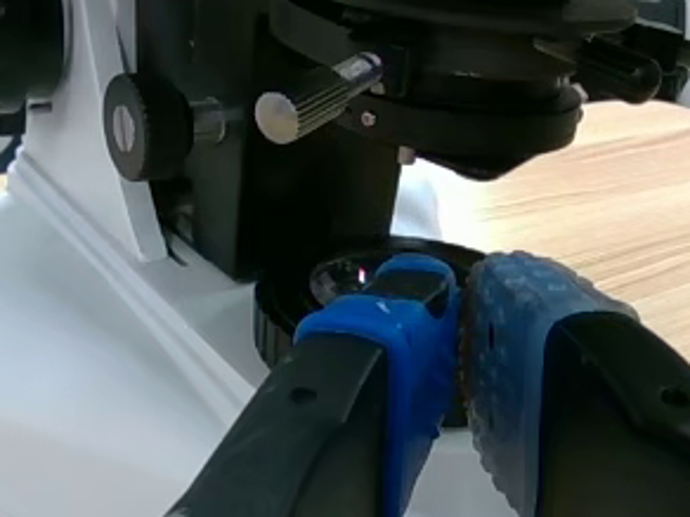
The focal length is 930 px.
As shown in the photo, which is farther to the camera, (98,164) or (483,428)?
(98,164)

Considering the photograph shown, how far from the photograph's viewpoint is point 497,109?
6.37 inches

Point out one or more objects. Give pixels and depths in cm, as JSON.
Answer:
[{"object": "diaphragm", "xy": [443, 76], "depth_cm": 15.8}]

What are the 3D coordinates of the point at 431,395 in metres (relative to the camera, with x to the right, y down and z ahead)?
(0.011, 0.018, 0.118)

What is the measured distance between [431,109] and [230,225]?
0.070 metres

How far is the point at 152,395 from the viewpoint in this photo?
19.6 cm

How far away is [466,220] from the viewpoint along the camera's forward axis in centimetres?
46.0

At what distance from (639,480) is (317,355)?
3.6 centimetres

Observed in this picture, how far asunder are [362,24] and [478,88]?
0.075ft

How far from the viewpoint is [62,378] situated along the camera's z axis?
207 mm

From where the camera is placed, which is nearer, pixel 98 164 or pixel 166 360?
pixel 166 360

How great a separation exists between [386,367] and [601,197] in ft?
1.432

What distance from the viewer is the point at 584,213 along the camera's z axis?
48.9 centimetres

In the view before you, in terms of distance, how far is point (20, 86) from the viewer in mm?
236

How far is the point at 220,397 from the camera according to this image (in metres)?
0.185

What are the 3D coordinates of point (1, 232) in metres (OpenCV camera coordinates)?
(-0.094, -0.007, 0.259)

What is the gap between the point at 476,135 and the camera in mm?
162

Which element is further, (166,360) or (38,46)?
(38,46)
